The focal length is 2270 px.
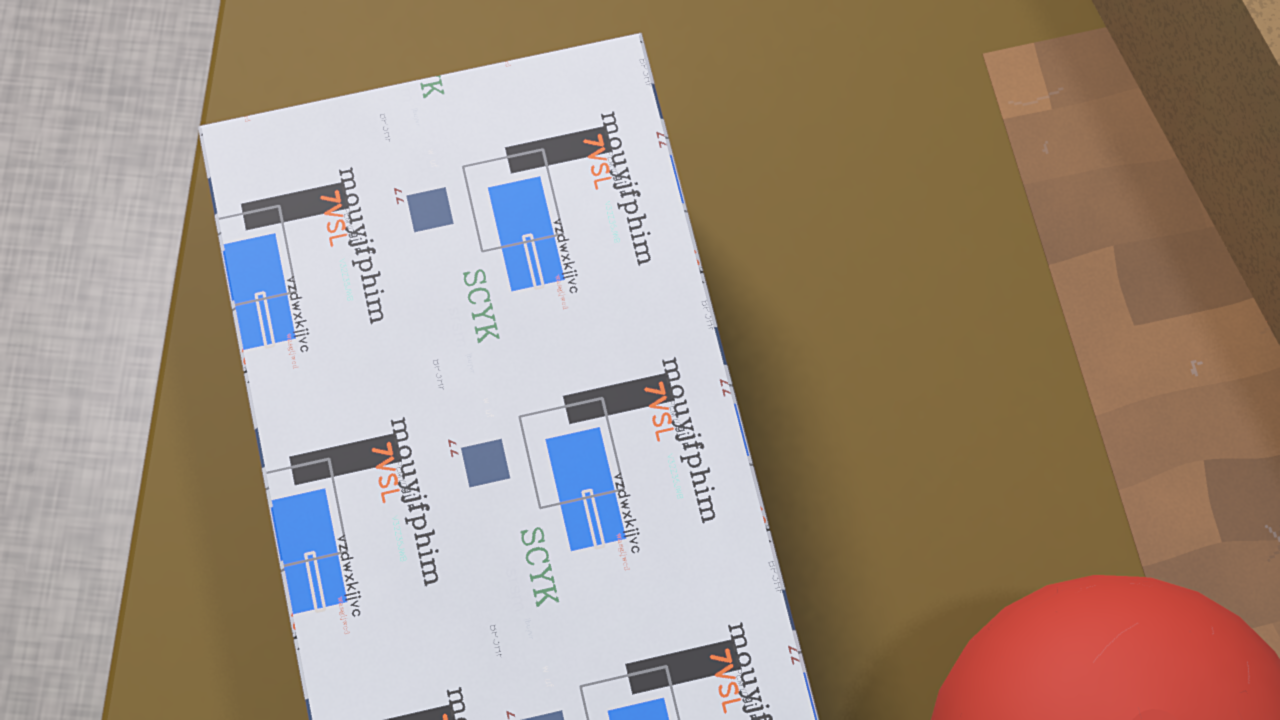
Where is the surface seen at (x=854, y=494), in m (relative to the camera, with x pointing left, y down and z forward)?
(-0.051, 0.032, 0.541)

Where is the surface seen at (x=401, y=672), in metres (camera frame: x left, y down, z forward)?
(0.048, 0.063, 0.460)

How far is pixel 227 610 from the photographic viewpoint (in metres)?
0.53

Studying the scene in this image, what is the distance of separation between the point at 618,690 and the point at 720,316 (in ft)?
0.41

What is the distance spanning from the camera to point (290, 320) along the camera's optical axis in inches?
19.07

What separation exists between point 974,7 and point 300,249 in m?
0.20

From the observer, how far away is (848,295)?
1.827ft

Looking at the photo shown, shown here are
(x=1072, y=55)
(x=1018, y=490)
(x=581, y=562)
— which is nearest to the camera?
(x=581, y=562)

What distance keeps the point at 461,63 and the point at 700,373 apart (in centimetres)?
13.7

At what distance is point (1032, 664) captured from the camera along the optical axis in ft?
1.51

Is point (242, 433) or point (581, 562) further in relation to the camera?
point (242, 433)

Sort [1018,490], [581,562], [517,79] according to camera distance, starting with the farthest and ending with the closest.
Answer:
[1018,490] → [517,79] → [581,562]

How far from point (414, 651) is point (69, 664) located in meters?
1.08

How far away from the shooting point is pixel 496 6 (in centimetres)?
58.2

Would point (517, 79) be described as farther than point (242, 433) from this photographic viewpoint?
No

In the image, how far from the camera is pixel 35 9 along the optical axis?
1.64m

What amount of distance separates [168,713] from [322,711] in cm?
8.1

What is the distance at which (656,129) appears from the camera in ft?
1.64

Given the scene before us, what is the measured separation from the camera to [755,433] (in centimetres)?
54.6

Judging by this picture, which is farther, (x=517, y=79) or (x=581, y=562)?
(x=517, y=79)

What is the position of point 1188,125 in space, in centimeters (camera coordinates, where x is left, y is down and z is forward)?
(-13.4, -5.7, 55.3)

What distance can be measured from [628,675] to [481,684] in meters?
0.03

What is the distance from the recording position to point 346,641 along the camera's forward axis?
18.20 inches
